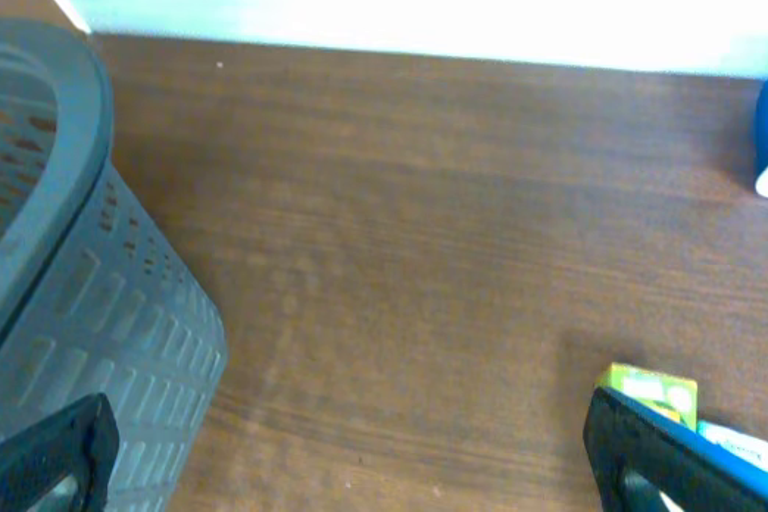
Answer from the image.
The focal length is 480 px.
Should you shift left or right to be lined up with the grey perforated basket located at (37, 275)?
left
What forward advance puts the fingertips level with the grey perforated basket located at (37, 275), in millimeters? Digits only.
59
